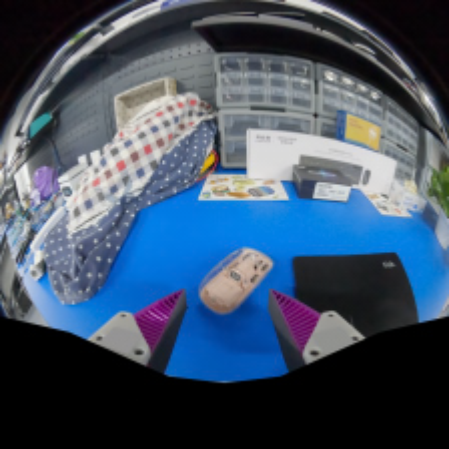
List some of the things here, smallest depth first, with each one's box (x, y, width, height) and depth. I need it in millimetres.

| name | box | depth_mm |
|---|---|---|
| blue polka dot cloth | [44, 120, 172, 185] | 208 |
| checkered cloth | [66, 92, 148, 143] | 322 |
| small black box | [293, 164, 60, 38] | 365 |
| clear plastic drawer cabinet | [317, 118, 20, 20] | 399 |
| white cardboard box | [247, 128, 150, 66] | 429 |
| clear plastic drawer cabinet | [218, 108, 97, 60] | 452 |
| sticker sheet | [198, 174, 91, 26] | 454 |

